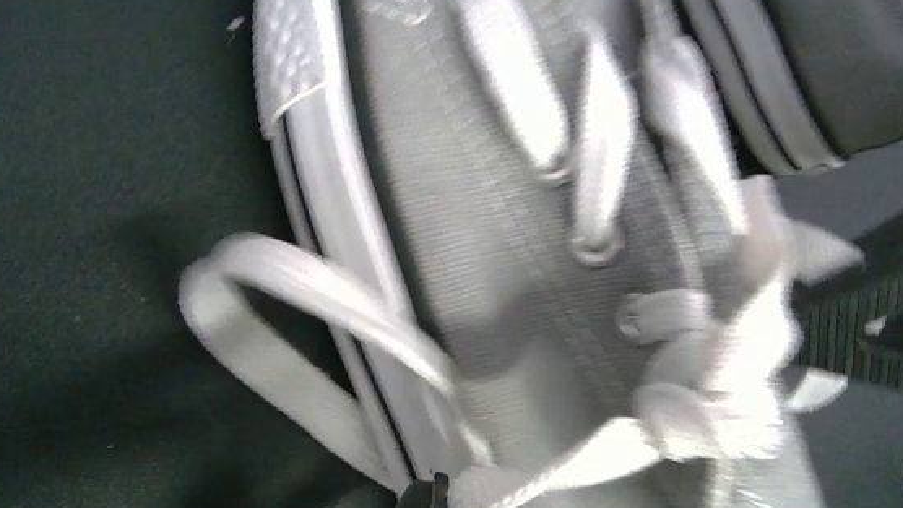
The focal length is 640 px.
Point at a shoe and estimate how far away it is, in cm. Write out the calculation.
Location: (551, 299)
Edge pixels: (182, 290), (788, 290)
Size in pixels = 788 - 182 = 606 px
True size ≈ 9.7 cm
Depth = focal length × true size / size in pixels = 640 × 9.7 / 606 = 10.2 cm
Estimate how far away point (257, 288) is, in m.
0.11
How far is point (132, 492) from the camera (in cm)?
9.8
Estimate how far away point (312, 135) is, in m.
0.10
